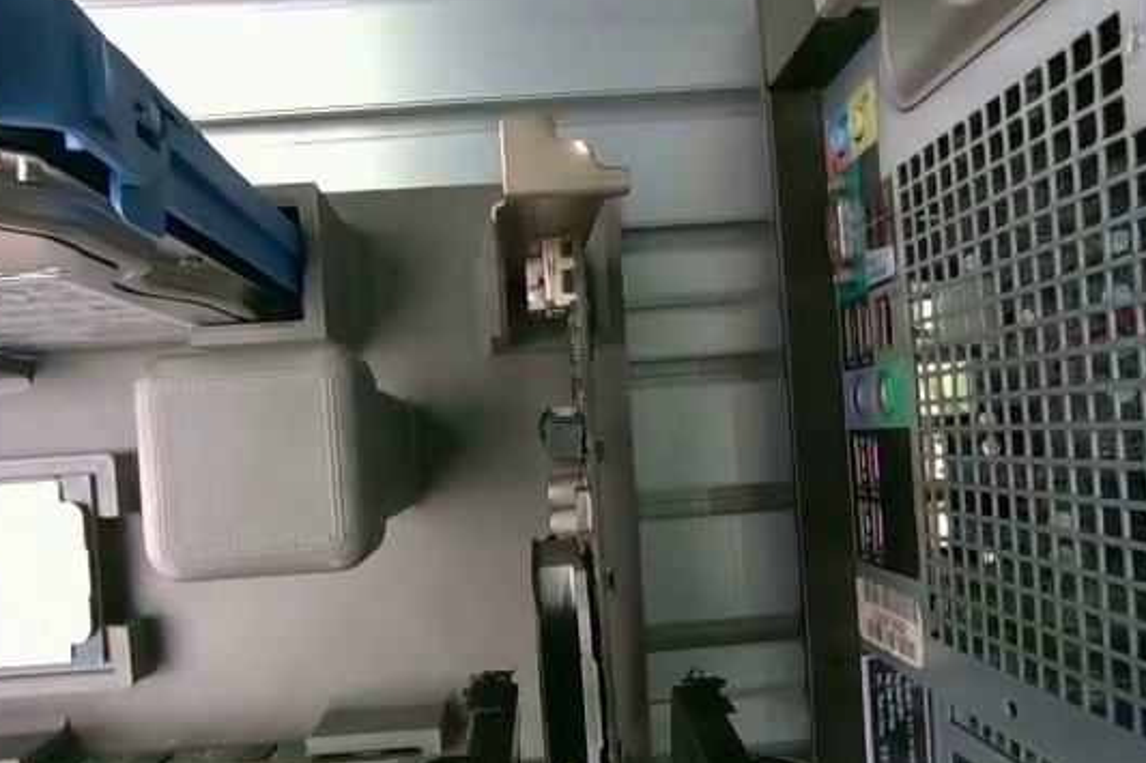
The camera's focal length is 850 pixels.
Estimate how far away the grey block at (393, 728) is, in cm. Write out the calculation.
Real span ≈ 3.6 cm
Endpoints: (312, 730), (439, 728)
Span in pixels = √((439 − 312)² + (730 − 728)²) = 127 px
Depth = focal length × real span ÷ span in pixels = 850 × 3.6 ÷ 127 = 24.1 cm
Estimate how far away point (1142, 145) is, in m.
0.123
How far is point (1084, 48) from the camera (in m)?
0.131
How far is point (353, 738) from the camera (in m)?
0.224
